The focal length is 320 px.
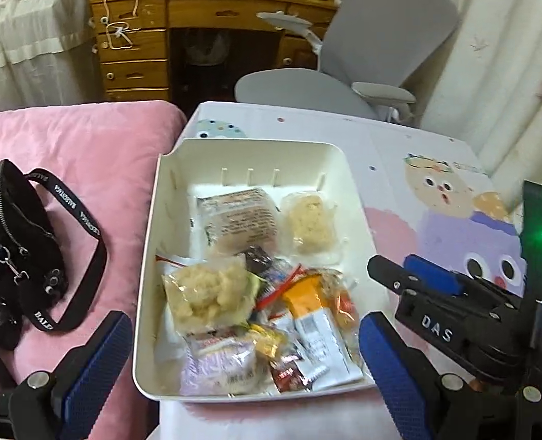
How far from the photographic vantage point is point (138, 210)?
1.865 ft

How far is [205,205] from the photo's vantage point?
391mm

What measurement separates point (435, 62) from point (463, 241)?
0.596m

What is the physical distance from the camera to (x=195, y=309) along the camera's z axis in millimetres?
284

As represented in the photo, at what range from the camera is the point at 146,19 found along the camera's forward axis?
1.044 metres

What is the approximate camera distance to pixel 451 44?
68.1 centimetres

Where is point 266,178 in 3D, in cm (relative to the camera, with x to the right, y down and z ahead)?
(-0.6, -6.1, 46.3)

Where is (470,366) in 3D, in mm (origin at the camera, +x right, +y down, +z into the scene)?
(106, 74, 128)

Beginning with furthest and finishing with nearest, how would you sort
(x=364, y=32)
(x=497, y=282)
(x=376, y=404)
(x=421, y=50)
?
(x=364, y=32)
(x=421, y=50)
(x=497, y=282)
(x=376, y=404)

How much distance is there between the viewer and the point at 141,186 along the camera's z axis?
60.3 cm

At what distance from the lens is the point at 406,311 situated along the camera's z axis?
0.547 ft

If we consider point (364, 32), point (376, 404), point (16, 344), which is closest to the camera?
point (376, 404)

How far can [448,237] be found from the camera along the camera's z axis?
0.479 m

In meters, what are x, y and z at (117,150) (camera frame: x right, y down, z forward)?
(-0.344, -0.161, 0.646)

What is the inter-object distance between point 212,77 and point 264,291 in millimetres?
1634

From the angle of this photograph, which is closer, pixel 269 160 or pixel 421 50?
pixel 269 160

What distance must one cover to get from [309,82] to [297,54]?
0.938ft

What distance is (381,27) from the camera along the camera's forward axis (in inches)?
33.92

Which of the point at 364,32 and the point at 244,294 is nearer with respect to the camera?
the point at 244,294

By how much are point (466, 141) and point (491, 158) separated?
0.394 ft

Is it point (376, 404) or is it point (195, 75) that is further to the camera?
point (195, 75)

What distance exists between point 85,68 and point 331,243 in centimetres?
140.4

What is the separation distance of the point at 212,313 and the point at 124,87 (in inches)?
54.95
